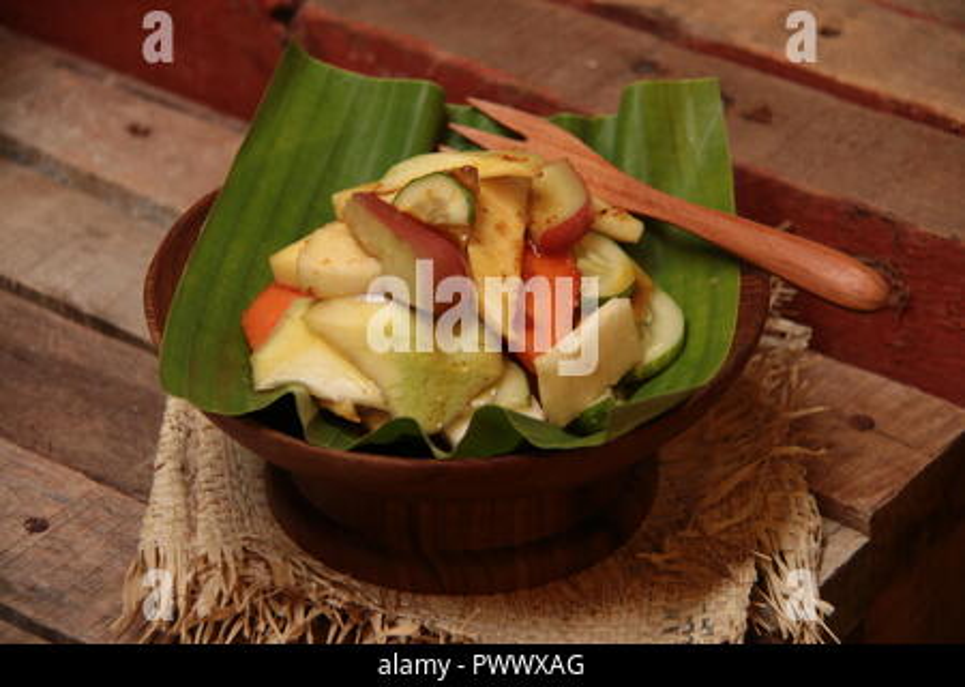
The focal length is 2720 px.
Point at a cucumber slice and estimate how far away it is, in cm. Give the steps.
Location: (661, 335)
Edge pixels: (646, 378), (670, 297)
Size in the image = √((670 − 646)² + (378 − 297)²) = 84 px
True size ≈ 2.8 cm
Depth = focal length × true size ÷ size in the image = 2720 × 2.8 ÷ 84 = 90.7 cm
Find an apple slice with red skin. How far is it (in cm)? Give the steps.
Location: (402, 243)
Edge pixels: (346, 205), (466, 275)
Size in the image = √((466 − 346)² + (275 − 205)²) = 139 px
True size ≈ 4.4 cm
Depth = focal length × true size ÷ size in the image = 2720 × 4.4 ÷ 139 = 86.1 cm
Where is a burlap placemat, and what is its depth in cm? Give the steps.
Location: (631, 595)
Edge pixels: (129, 576), (818, 524)
Size in the image = √((818 − 129)² + (576 − 524)²) = 691 px
True size ≈ 22.7 cm
Depth = focal length × true size ÷ size in the image = 2720 × 22.7 ÷ 691 = 89.4 cm
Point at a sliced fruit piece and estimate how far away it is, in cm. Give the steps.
Location: (406, 368)
Edge pixels: (312, 308), (472, 398)
Size in the image = √((472 − 312)² + (398 − 308)²) = 184 px
True size ≈ 5.8 cm
Depth = focal length × true size ÷ size in the image = 2720 × 5.8 ÷ 184 = 85.7 cm
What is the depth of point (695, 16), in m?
1.112
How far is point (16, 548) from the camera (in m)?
0.913
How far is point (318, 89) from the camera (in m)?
0.987
